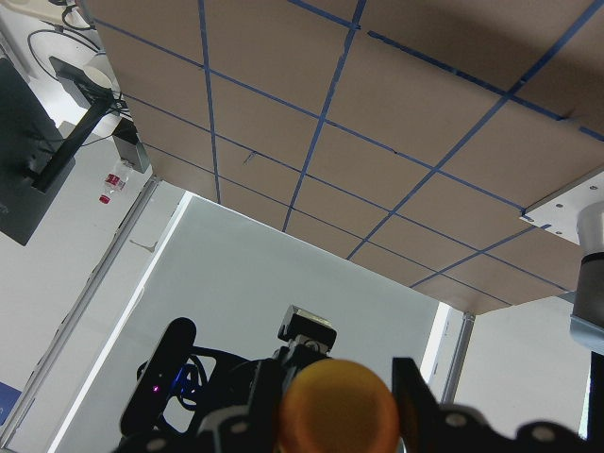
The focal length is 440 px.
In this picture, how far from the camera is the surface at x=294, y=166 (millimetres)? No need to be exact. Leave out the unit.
1051
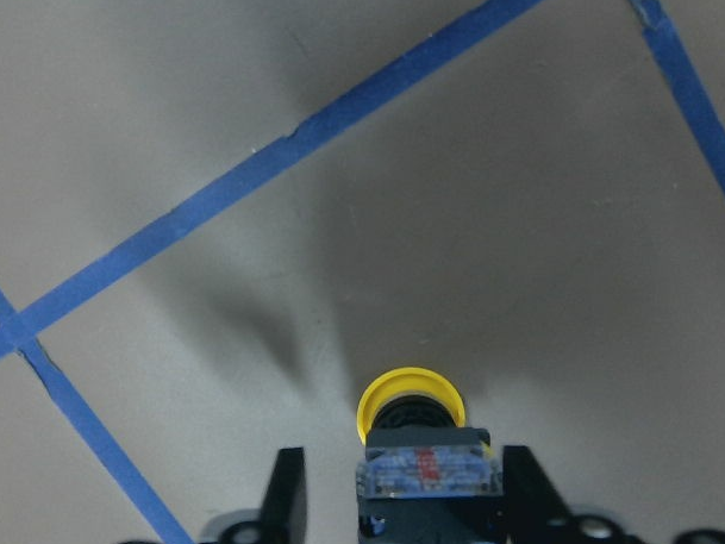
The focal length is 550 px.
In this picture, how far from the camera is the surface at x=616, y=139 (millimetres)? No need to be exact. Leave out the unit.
187
